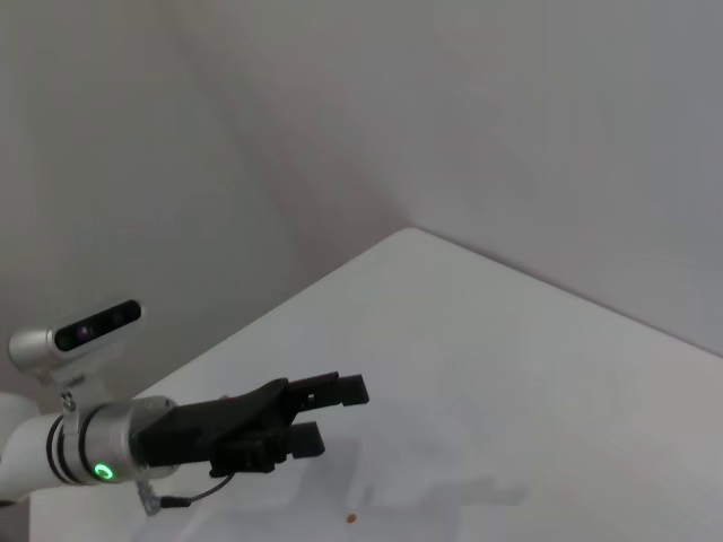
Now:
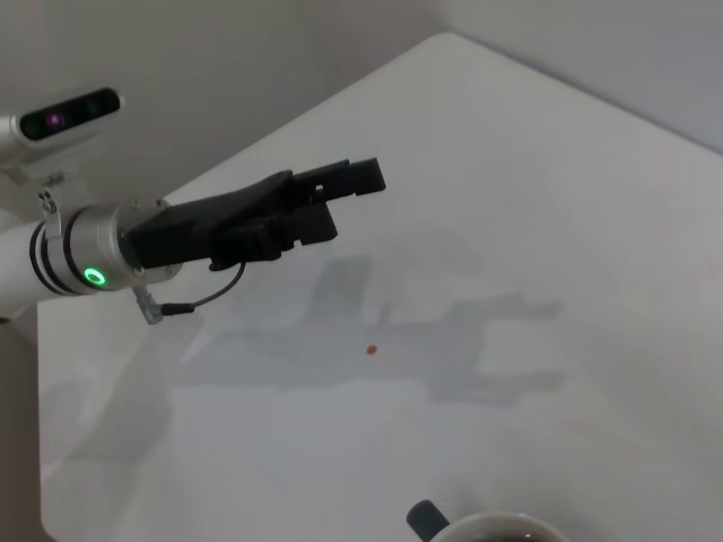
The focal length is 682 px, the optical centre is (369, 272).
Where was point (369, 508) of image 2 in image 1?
out of view
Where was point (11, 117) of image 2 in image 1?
[48, 332]
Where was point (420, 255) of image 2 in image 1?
[399, 436]
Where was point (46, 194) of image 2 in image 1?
[68, 394]
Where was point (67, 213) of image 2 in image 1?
[84, 412]
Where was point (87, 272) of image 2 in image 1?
[97, 468]
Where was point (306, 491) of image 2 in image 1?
out of view
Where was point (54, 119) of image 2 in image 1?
[84, 330]
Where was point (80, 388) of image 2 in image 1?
out of view
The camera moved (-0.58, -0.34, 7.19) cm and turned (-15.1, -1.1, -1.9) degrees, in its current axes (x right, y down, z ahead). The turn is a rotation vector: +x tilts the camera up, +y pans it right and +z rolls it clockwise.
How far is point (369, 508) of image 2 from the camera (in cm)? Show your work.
In image 1: out of view, so can't triangulate
Depth ~ 42.2 cm
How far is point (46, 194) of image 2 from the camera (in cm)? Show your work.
In image 1: (68, 394)
Lens distortion: small
Without the rotation = (68, 394) rotated by (15.1, 1.1, 1.9) degrees = (86, 203)
Parallax in x = 86 - 46 = 40 px
Pixels from centre = 86 - 369 = -283 px
Depth = (focal length * move right - pixels from centre * move ahead) / parallax = (682 * (-0.58) - (-283) * 7.19) / 40 = (-395.56 - (-2034.77)) / 40 = 1639.21 / 40 = 41.0 cm
